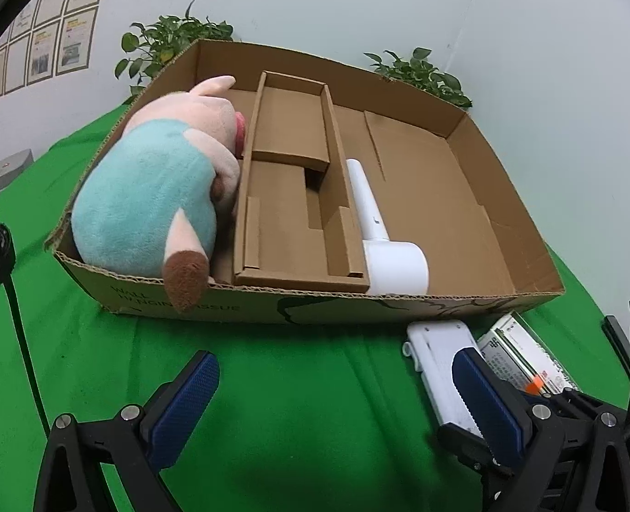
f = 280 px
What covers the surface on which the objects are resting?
The surface is covered with a green cloth.

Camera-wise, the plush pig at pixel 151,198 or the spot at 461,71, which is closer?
The plush pig at pixel 151,198

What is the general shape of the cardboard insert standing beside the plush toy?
It is a long, narrow rectangle with raised edges.

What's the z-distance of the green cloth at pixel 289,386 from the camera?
Approximately 182 mm

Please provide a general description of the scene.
An open cardboard box on a green covering holds a plush toy, a cardboard insert and a white object with a handle. A white device and a small printed carton lie in front of the box, near the dark gripper fingers. Framed documents hang on the wall, and leafy plants are visible behind the box.

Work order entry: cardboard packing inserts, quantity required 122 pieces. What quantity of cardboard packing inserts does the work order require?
122 pieces

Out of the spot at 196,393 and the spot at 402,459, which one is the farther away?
The spot at 402,459

